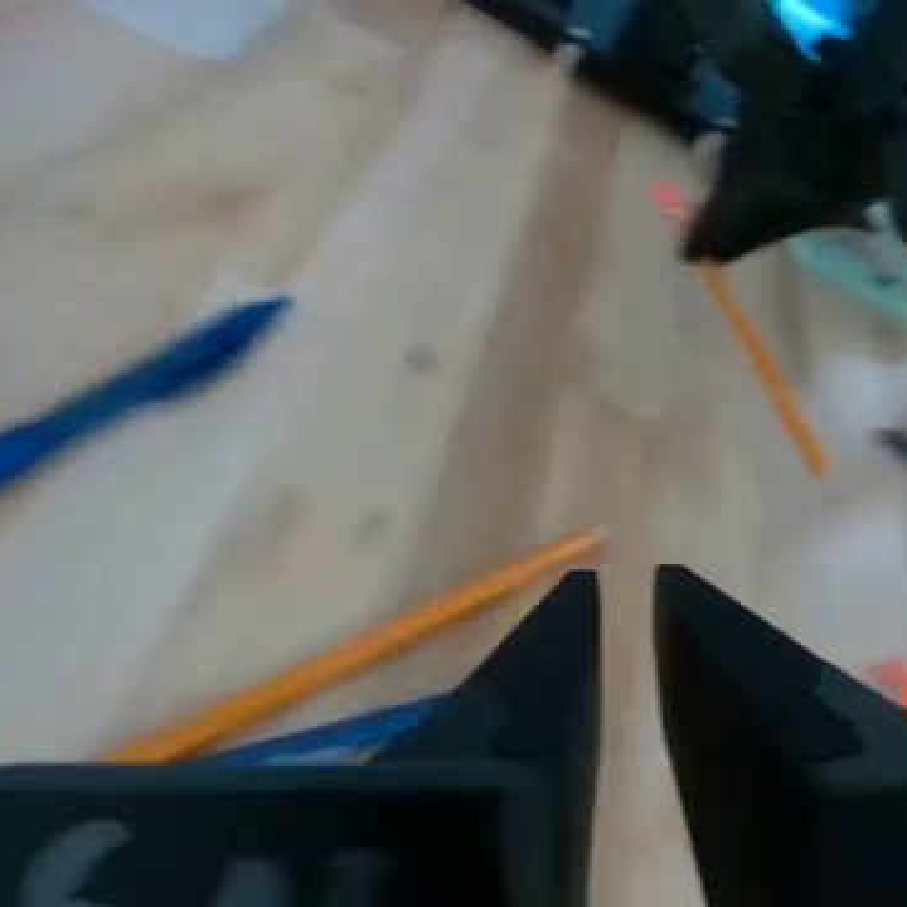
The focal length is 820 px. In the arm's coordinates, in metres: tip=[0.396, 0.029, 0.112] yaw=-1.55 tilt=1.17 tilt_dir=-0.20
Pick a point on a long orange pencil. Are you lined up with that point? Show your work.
Long orange pencil: pixel (177, 741)
Spot straight below the gripper: (355, 863)
Error right in the image ≈ -0.045 m
Error up in the image ≈ 0.016 m
Image right, in the arm's axes = (cos(yaw), sin(yaw)) = (cos(-1.55), sin(-1.55)) = (0.021, -1.000)
Image up, in the arm's axes = (-sin(yaw), cos(yaw)) = (1.000, 0.021)
Move = error right × image right + error up × image up = -0.045 × (0.021, -1.000) + 0.016 × (1.000, 0.021) = (0.015, 0.045) m
Target = tip + move = (0.396, 0.029) + (0.015, 0.045) = (0.411, 0.074) m
Distance to move = √(0.015² + 0.045²) = 0.047 m
Lined up (within 0.02 m)? 0.047 ≥ 0.02, so no
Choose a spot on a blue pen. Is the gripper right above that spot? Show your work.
Blue pen: pixel (195, 356)
Spot straight below the gripper: (355, 863)
Error right in the image ≈ -0.074 m
Error up in the image ≈ 0.126 m
Image right, in the arm's axes = (cos(yaw), sin(yaw)) = (cos(-1.55), sin(-1.55)) = (0.021, -1.000)
Image up, in the arm's axes = (-sin(yaw), cos(yaw)) = (1.000, 0.021)
Move = error right × image right + error up × image up = -0.074 × (0.021, -1.000) + 0.126 × (1.000, 0.021) = (0.124, 0.077) m
Target = tip + move = (0.396, 0.029) + (0.124, 0.077) = (0.520, 0.106) m
Distance to move = √(0.124² + 0.077²) = 0.146 m
Lined up (within 0.02 m)? 0.146 ≥ 0.02, so no
